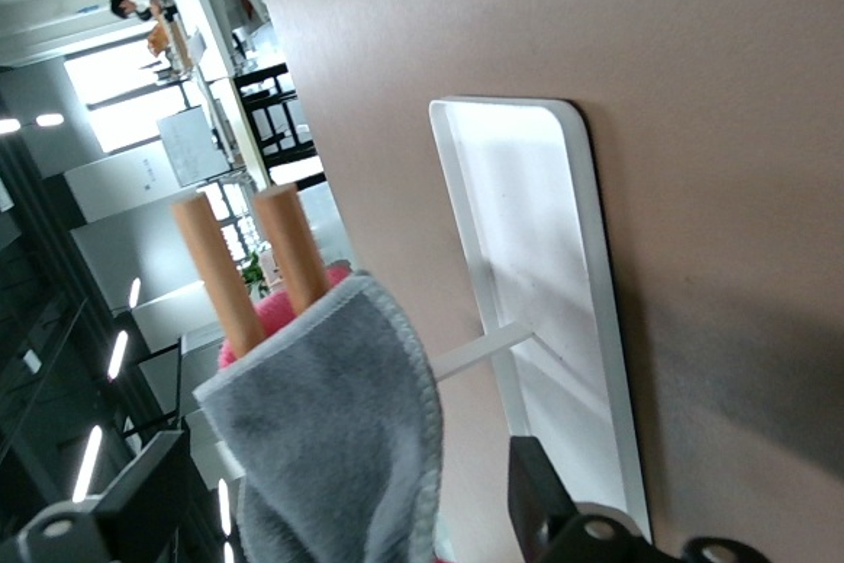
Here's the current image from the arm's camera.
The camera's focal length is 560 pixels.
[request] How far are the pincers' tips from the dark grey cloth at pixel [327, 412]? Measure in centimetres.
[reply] 2.4cm
